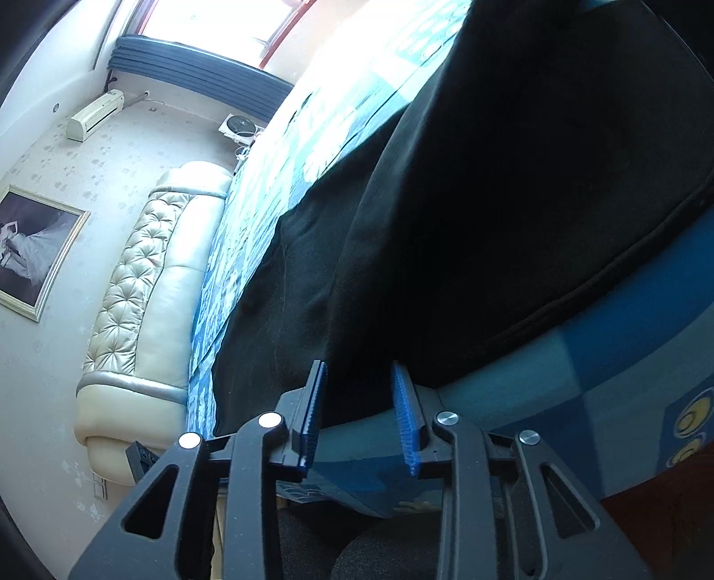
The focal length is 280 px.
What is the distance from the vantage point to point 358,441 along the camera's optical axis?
162 mm

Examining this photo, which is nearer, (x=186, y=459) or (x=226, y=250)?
(x=186, y=459)

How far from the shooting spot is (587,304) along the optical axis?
0.254 feet

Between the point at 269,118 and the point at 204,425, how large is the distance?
291.0 centimetres

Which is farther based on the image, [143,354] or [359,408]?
[143,354]

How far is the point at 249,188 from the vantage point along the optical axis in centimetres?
91.5

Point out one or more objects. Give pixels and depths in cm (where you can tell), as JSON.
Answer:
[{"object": "white wall air conditioner", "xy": [94, 115]}, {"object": "black fleece pants", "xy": [491, 214], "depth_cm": 11.4}, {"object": "cream tufted leather headboard", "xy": [147, 286], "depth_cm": 101.3}]

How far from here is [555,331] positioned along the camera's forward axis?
0.087m

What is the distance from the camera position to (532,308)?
94 mm

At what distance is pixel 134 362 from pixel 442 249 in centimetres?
121.0

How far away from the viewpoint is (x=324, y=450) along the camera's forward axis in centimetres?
19.0

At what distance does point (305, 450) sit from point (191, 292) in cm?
129.0

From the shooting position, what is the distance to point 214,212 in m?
1.402

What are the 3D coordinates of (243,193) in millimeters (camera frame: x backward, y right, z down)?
(-1016, -491, -445)

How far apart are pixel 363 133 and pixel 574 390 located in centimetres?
30.9

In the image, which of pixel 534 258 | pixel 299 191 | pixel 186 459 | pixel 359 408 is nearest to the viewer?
pixel 186 459

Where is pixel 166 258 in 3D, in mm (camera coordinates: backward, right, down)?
(-1127, -988, -211)

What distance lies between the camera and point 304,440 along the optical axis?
0.071 metres
